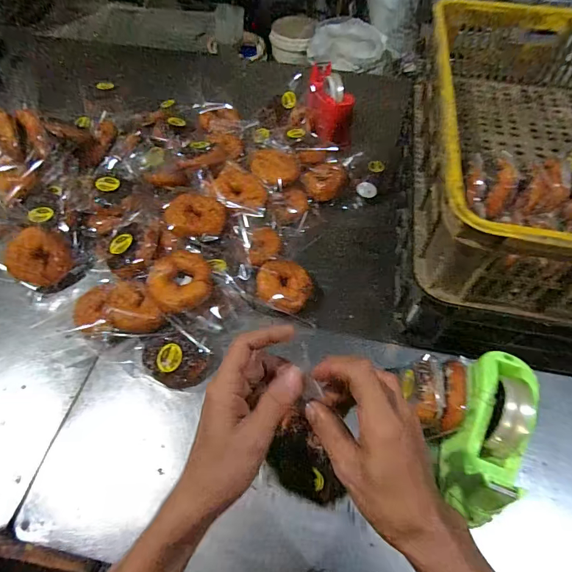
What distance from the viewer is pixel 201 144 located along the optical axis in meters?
0.802

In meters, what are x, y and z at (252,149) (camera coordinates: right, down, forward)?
(-0.071, -0.294, 0.823)

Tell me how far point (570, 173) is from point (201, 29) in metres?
2.198

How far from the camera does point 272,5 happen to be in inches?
82.01

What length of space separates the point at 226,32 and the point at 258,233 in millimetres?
1955

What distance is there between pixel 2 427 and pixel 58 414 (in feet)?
0.241

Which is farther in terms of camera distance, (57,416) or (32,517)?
(57,416)

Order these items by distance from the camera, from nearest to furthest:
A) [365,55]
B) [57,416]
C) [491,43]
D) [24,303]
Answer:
[57,416], [24,303], [491,43], [365,55]

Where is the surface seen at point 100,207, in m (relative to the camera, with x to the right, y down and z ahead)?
(-0.335, -0.141, 0.692)

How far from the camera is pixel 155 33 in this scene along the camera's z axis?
2.077 meters

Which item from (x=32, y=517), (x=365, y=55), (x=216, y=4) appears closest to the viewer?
(x=32, y=517)

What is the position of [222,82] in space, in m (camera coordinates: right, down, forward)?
(-0.372, -1.202, 2.259)

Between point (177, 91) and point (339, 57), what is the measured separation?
0.985 metres

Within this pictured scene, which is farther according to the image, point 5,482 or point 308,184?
point 308,184

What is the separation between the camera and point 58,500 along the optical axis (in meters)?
0.501

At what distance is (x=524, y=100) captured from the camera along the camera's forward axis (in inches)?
30.56

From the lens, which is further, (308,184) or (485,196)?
(308,184)

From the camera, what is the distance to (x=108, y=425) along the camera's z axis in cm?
55.6

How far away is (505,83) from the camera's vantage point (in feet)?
2.581

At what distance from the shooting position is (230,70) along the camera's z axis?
2.232m

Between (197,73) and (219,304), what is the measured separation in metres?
2.043

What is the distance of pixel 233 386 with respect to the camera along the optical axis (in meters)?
0.295

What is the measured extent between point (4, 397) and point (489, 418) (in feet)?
2.171
